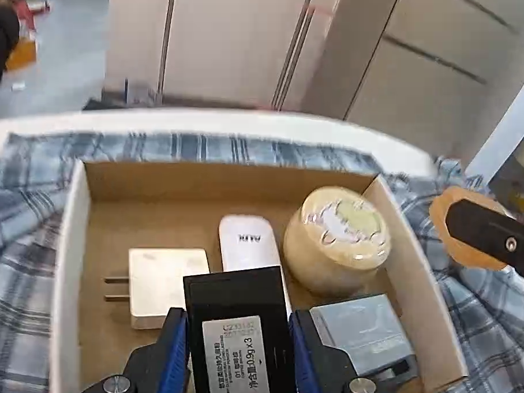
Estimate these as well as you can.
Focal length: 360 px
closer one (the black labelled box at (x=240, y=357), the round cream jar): the black labelled box
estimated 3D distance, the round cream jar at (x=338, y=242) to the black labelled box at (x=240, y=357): 0.13 metres
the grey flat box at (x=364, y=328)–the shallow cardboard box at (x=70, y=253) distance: 0.18 metres
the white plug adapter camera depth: 0.20 metres
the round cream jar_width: 0.07 metres
